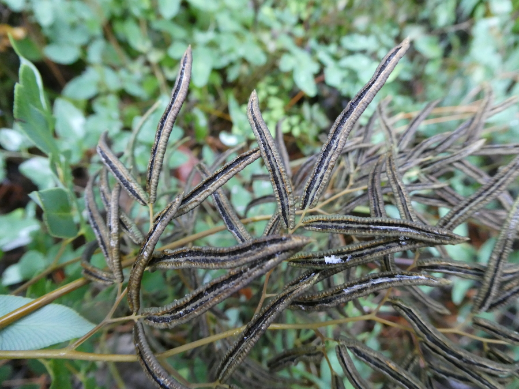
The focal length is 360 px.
A ruler laid along the narrow pointed leaflet @ column 346, row 127 would read about 43 millimeters.
The true width of the narrow pointed leaflet @ column 346, row 127 is 4 millimeters.
The vector from the narrow pointed leaflet @ column 346, row 127 to the broad green leaf @ column 33, row 110 has a length of 91 millimeters.
Measured from the camera, the farther of the broad green leaf @ column 33, row 110 and the narrow pointed leaflet @ column 346, row 127 is the broad green leaf.
